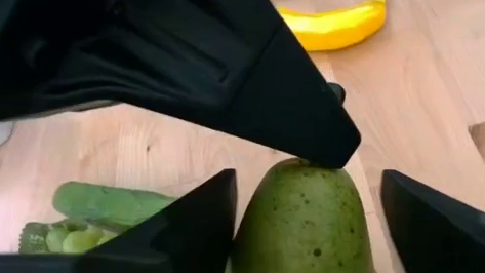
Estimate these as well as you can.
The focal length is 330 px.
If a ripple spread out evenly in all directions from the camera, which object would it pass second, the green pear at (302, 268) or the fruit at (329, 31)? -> The fruit
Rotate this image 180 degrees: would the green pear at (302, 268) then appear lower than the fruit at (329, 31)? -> No
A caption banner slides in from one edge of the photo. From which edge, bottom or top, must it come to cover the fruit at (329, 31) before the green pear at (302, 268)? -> Top
